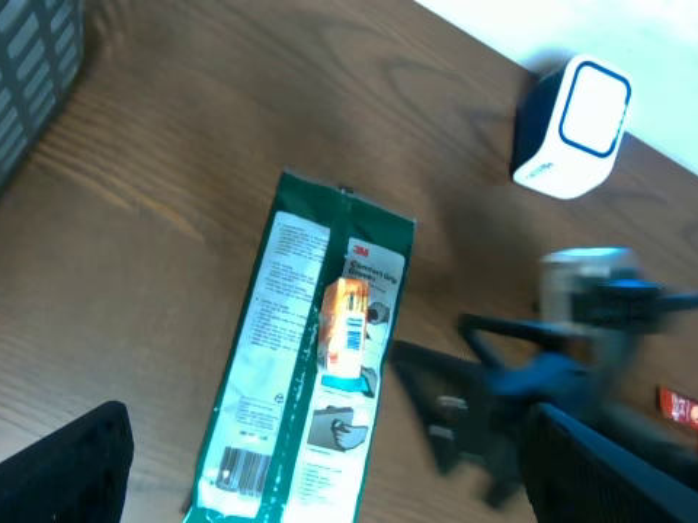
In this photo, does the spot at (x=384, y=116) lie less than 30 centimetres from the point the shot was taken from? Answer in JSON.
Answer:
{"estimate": false}
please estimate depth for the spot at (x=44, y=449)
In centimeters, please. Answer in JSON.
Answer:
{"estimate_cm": 6.9}
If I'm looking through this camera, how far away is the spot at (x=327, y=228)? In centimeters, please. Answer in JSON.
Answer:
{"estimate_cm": 42.9}
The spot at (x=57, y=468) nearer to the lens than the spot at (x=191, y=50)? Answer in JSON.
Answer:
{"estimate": true}
